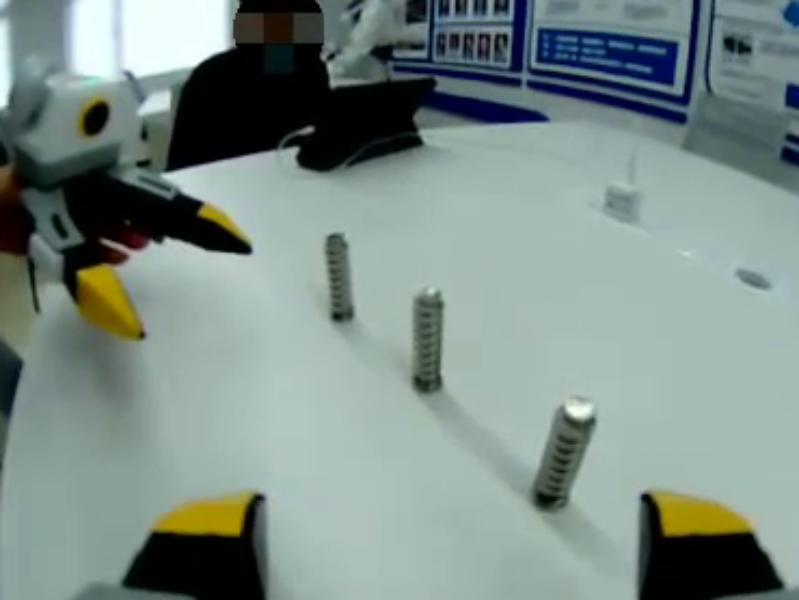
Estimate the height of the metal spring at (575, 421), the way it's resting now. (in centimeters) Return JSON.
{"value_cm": 5.8}
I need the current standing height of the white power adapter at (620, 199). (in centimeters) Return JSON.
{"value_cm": 3.7}
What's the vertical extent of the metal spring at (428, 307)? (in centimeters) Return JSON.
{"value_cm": 5.4}
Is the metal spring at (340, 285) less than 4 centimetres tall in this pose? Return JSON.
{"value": false}
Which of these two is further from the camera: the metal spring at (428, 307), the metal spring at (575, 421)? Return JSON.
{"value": "metal spring at (428, 307)"}
